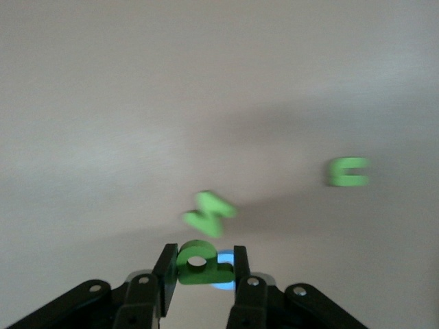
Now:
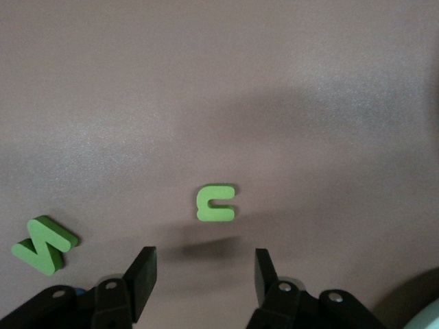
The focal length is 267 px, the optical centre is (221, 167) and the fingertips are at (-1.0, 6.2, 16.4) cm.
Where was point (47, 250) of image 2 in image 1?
[213, 217]
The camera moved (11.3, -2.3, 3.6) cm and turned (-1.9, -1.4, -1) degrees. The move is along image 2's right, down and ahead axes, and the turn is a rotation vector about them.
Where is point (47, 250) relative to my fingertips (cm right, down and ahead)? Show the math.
In image 1: (213, 217)
Lens distortion: small
With the camera's turn undone = (213, 217) rotated by (1.9, 1.4, 1) degrees = (219, 208)
Disparity in x = 219 - 47 = 172 px
Pixels from centre = 219 - 221 = -2 px
Depth = (focal length * move right - pixels from centre * move ahead) / disparity = (267 * 11.3 - (-2) * 3.6) / 172 = (3017.1 - (-7.2)) / 172 = 3024.3 / 172 = 17.6 cm
Right of the camera ≈ -11.6 cm
Down from the camera ≈ 5.6 cm
From the fingertips = (right, down, depth) - fingertips = (-11.6, 5.6, 17.6) - (-1.0, 6.2, 16.4) = (-10.6, -0.6, 1.2) cm
Would the fingertips close on that exact spot? no
